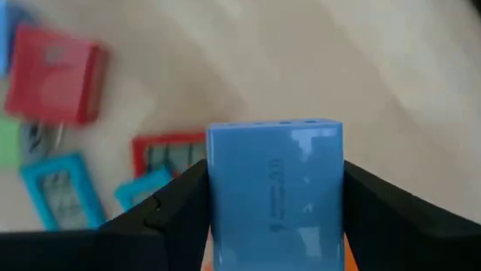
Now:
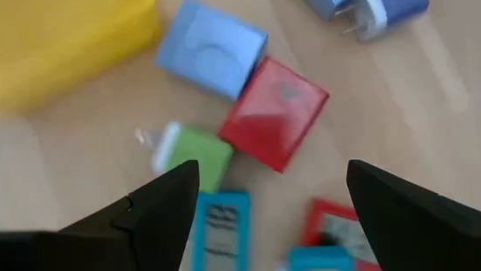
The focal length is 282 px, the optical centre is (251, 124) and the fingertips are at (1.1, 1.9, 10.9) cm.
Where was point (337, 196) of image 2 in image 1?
[156, 127]
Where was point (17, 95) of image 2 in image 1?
out of view
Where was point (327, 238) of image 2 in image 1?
[150, 165]
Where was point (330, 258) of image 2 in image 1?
[147, 180]
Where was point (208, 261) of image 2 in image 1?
[59, 219]
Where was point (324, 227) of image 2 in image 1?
[146, 157]
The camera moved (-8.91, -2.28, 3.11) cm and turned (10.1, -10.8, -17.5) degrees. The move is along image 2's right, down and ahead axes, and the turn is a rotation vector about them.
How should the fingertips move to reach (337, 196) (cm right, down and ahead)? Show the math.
Match in image 1: (156, 127)
Lens distortion: small
Without the rotation = (156, 127) rotated by (-10.1, 10.8, 17.5) degrees = (207, 155)
Shift in x = 207 - 337 = -130 px
Pixels from centre = 207 - 251 = -44 px
Depth = (focal length * move right - pixels from centre * move ahead) / shift = (282 * (-8.91) - (-44) * 3.11) / (-130) = (-2512.62 - (-136.84)) / (-130) = -2375.78 / (-130) = 18.3 cm
Right of the camera = (x - centre x) * depth / focal length = (337 - 251) * 18.3 / 282 = 5.6 cm
Down from the camera = (y - centre y) * depth / focal length = (196 - 124) * 18.3 / 282 = 4.7 cm
From the fingertips = (right, down, depth) - fingertips = (5.6, 4.7, 18.3) - (1.1, 1.9, 10.9) = (4.5, 2.8, 7.4) cm
Would closing now pinch that exact spot? no
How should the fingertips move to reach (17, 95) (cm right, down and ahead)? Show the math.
Match in image 1: out of view, so can't triangulate
Estimated depth: about 17.0 cm
Right of the camera: about -14.3 cm
Down from the camera: about -1.8 cm
From the fingertips = (right, down, depth) - fingertips = (-14.3, -1.8, 17.0) - (1.1, 1.9, 10.9) = (-15.4, -3.7, 6.1) cm
Would closing now pinch that exact spot? no
